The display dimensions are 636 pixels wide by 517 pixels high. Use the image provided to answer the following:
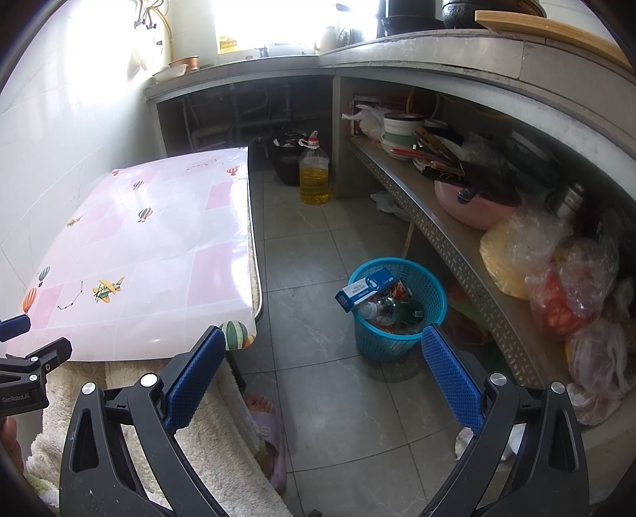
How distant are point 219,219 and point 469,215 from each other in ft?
1.631

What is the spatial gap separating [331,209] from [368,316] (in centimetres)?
73.6

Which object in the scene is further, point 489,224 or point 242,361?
point 242,361

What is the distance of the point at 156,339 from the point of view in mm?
187

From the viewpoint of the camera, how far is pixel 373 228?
1062mm

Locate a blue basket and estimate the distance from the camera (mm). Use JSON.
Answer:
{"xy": [397, 313], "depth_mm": 561}

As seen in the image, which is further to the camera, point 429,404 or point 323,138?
point 323,138

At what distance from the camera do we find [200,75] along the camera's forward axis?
808mm

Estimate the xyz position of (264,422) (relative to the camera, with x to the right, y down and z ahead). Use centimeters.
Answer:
(-14.3, 37.2, 46.5)

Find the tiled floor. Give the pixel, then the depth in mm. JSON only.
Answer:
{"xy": [318, 397], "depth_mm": 560}

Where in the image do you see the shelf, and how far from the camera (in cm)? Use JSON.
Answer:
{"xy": [456, 238], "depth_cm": 47.3}

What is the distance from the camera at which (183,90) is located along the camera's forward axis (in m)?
0.841

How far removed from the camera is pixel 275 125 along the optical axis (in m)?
1.335

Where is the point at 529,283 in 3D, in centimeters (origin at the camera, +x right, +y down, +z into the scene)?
(32.1, 3.6, 28.9)

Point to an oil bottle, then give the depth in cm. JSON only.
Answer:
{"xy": [313, 175], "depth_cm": 111.5}

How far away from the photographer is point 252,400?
52.7 centimetres

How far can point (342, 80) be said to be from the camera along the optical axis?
82.3 centimetres

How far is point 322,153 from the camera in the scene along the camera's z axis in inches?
42.49

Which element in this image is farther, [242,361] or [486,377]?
[242,361]

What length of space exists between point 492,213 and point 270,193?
3.667 ft

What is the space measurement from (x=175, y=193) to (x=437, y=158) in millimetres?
563
